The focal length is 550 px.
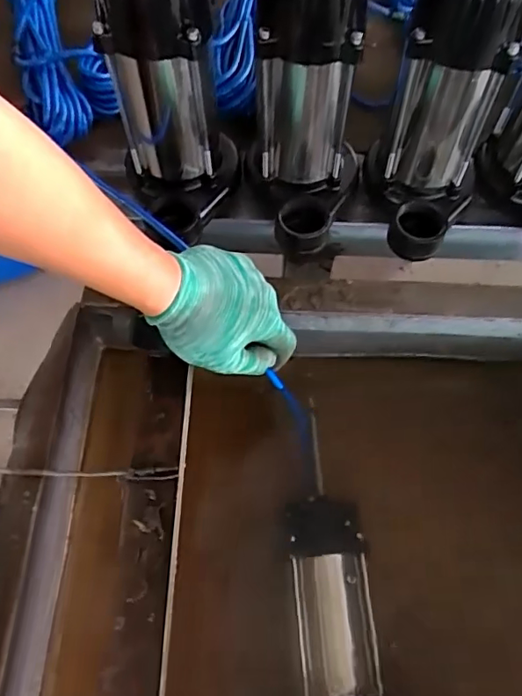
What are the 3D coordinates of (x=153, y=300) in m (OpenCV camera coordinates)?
(-0.081, -0.036, 0.419)

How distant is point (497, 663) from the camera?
1.682 feet

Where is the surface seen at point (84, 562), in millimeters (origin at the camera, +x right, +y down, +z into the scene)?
(-224, 274, 701)

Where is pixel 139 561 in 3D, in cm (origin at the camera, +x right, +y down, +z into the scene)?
(-9.6, 16.9, 43.6)

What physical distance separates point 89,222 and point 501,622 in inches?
20.61

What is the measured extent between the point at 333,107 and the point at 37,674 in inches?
22.09

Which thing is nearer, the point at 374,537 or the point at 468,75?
the point at 468,75

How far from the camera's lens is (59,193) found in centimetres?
33.4

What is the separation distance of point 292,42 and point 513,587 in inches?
21.59

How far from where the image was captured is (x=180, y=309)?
0.450 m

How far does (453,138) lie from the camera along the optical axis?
53.8 centimetres

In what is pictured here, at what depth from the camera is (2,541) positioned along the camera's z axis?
44.6cm

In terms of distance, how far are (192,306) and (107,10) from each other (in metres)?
0.244

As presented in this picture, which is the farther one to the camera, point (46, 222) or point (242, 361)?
point (242, 361)

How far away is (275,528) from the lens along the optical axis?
1.867 feet

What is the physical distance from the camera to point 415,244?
55.0 cm

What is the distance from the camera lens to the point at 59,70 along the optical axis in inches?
25.62

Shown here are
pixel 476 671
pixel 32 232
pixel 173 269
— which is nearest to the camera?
pixel 32 232

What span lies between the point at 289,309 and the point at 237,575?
0.917 feet

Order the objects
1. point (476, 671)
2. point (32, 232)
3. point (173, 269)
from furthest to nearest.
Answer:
point (476, 671) > point (173, 269) > point (32, 232)

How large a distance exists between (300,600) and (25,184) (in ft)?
1.455

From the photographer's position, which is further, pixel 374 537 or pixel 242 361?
pixel 374 537

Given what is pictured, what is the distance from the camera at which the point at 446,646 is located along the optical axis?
1.748ft
